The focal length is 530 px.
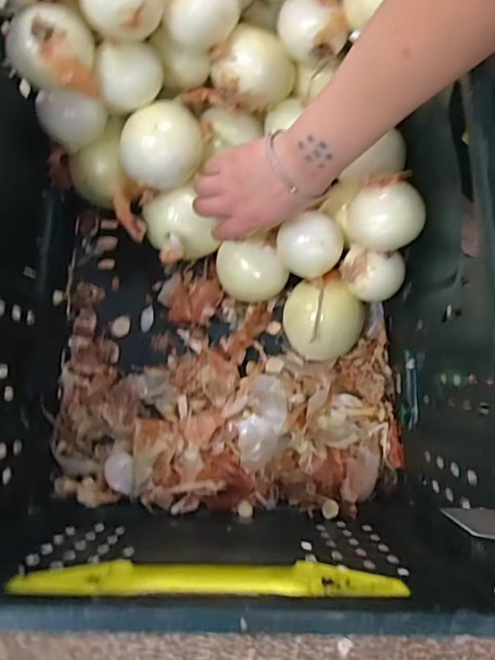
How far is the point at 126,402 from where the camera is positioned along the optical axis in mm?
597

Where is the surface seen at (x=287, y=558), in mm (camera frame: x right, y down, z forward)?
(34, 183, 454)

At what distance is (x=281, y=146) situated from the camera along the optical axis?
427 mm

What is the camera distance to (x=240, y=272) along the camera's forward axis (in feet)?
1.901

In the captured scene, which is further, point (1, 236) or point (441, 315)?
point (1, 236)

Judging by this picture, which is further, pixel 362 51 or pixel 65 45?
pixel 65 45

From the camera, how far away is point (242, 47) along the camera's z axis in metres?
0.494

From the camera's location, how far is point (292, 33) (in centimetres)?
48.6

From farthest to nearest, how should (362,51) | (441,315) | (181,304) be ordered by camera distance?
(181,304) > (441,315) > (362,51)

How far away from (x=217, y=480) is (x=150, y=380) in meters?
0.136

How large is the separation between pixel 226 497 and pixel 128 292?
0.255 metres

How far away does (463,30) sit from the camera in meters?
0.282

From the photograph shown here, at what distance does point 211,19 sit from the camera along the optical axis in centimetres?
46.4

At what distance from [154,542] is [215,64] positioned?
450mm

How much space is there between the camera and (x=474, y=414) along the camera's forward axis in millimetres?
399

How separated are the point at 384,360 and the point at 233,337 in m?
0.174

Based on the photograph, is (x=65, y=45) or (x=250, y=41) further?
(x=250, y=41)

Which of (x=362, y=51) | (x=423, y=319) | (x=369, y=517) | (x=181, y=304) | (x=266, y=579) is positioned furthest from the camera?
(x=181, y=304)

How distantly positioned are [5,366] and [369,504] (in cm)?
38.1

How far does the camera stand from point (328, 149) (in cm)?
39.1

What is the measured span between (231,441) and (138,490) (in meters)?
0.103

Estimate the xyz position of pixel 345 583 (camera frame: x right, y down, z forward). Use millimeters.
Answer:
(66, 166, 369)

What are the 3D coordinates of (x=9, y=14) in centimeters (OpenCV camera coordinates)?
(-21.0, -27.8, 45.2)
